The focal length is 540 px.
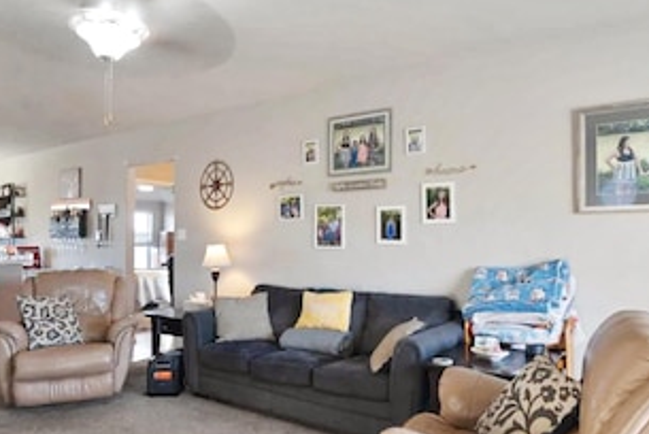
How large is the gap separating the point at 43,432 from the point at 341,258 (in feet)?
7.88

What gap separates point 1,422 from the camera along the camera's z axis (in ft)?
11.4

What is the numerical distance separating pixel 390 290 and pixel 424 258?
378 mm

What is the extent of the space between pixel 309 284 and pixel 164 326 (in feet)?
4.33

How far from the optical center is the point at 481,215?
145 inches

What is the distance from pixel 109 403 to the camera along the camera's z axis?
12.8ft

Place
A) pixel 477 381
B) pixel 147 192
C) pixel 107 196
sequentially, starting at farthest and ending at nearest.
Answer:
pixel 147 192 > pixel 107 196 > pixel 477 381

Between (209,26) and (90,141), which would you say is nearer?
(209,26)

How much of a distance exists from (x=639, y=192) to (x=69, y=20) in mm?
3427

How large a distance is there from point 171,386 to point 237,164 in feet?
6.98

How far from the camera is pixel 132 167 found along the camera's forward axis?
20.8ft

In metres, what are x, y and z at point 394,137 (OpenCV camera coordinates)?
(0.53, -0.56, 4.16)

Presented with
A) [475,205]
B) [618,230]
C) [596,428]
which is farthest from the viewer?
[475,205]

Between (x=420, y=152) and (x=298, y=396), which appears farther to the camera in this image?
(x=420, y=152)

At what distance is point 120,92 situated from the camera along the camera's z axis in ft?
16.1

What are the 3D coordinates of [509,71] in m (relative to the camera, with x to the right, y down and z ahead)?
(1.21, -0.91, 3.66)

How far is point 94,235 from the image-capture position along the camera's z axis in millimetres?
6713

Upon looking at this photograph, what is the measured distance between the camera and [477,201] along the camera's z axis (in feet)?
12.2

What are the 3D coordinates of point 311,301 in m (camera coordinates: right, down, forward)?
(-0.09, 0.66, 4.07)

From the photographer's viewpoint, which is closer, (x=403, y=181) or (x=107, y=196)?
(x=403, y=181)

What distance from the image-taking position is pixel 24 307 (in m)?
4.02

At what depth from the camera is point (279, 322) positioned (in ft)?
13.9

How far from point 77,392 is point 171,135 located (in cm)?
297
